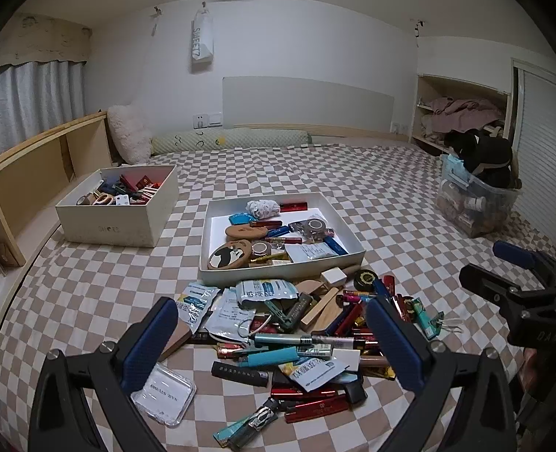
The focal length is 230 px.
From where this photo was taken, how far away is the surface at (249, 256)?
424 mm
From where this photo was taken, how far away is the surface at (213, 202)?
581 mm
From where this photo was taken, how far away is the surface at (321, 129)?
1339 mm
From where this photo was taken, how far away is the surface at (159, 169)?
626 mm
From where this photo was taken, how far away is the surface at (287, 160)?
1016 mm
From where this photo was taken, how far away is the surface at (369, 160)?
1072 mm
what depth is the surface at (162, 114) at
1068 mm
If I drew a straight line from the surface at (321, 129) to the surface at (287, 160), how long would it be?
508 mm
